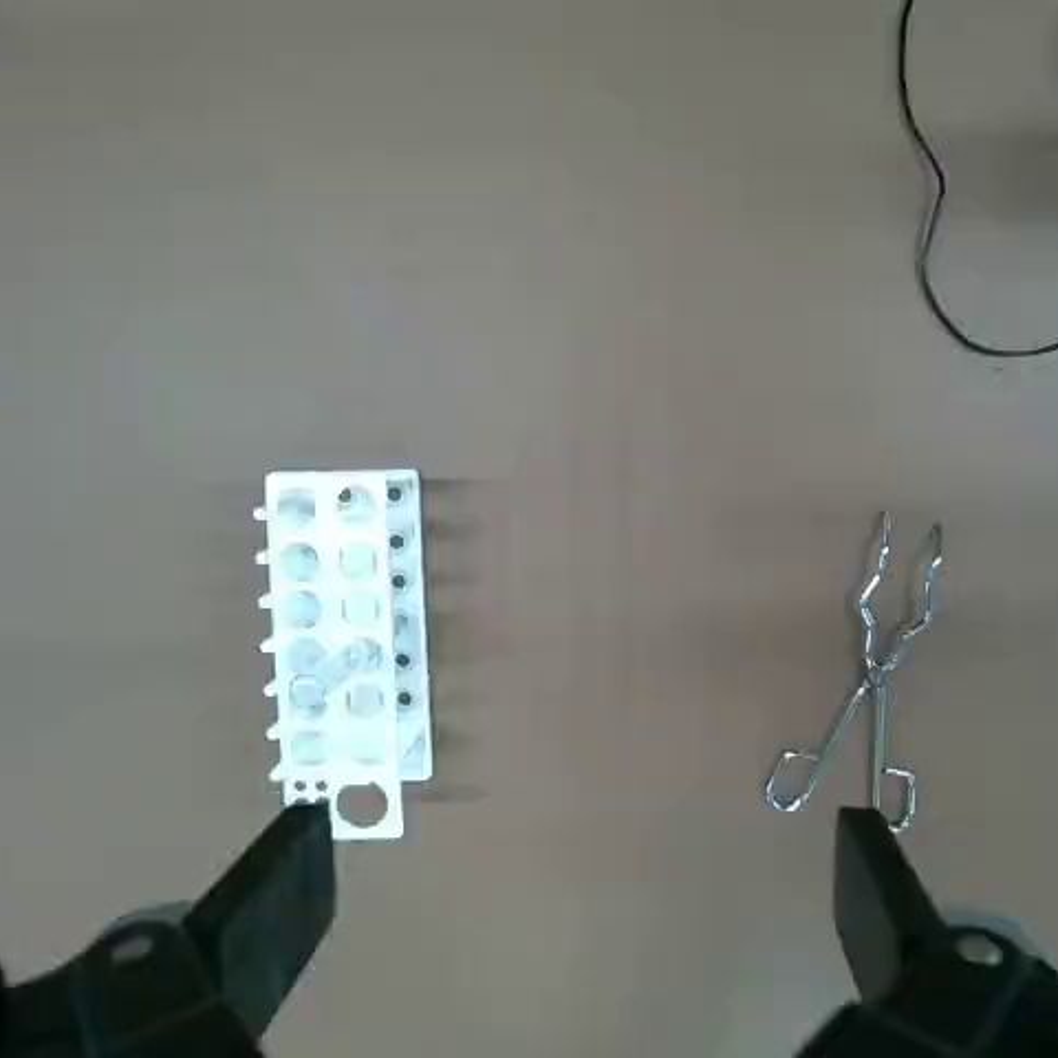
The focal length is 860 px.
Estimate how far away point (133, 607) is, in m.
0.592
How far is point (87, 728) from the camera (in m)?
0.600
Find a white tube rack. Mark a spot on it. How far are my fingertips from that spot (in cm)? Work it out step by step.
Where the fingertips would meet: pixel (591, 818), depth ≈ 15.6 cm
White tube rack: pixel (349, 622), depth ≈ 50.4 cm
Ahead = object depth - fingertip depth = 50.4 - 15.6 = 34.8 cm
Right of the fingertips ≈ -16.1 cm
Down from the fingertips ≈ -0.3 cm
Total distance = sqrt(ahead^2 + right^2 + down^2) = sqrt(34.8^2 + (-16.1)^2 + (-0.3)^2) = 38.3 cm
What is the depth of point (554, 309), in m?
0.580
